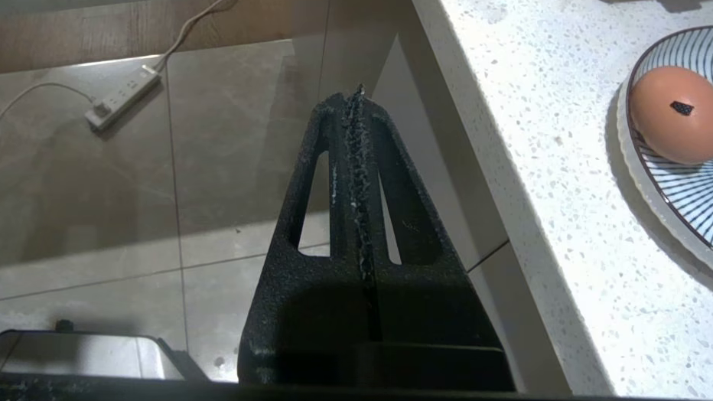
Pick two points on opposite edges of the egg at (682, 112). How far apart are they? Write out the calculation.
Actual span: about 4.5 cm
Edge pixels: (649, 146), (711, 84)
Span in the image = sqrt((711 - 649)^2 + (146 - 84)^2) = 88 px
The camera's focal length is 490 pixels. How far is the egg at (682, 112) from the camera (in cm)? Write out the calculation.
Distance from the camera = focal length * actual span / span in the image = 490 * 4.5 / 88 = 25.1 cm
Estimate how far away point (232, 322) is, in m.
1.025
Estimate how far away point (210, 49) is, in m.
1.408
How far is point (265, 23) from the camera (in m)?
1.467
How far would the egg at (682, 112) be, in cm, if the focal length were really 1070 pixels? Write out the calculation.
Distance from the camera = focal length * actual span / span in the image = 1070 * 4.5 / 88 = 54.7 cm
